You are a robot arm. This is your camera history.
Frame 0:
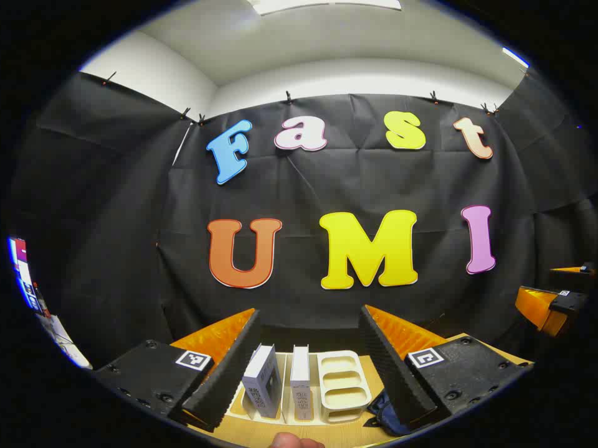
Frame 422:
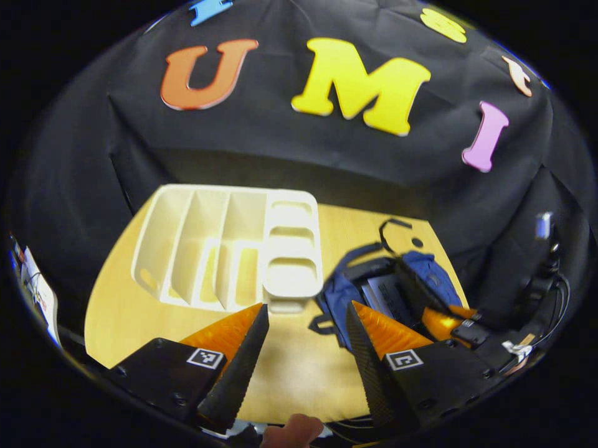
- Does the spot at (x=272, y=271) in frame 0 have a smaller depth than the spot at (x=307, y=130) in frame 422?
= nope
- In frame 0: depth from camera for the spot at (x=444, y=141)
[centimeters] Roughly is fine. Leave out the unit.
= 57
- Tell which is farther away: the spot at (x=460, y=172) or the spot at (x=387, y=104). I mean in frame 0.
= spot at (x=387, y=104)
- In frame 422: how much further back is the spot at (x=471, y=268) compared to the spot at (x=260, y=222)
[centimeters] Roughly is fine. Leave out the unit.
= 14
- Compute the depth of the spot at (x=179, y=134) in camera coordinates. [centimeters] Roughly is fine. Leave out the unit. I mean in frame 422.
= 49
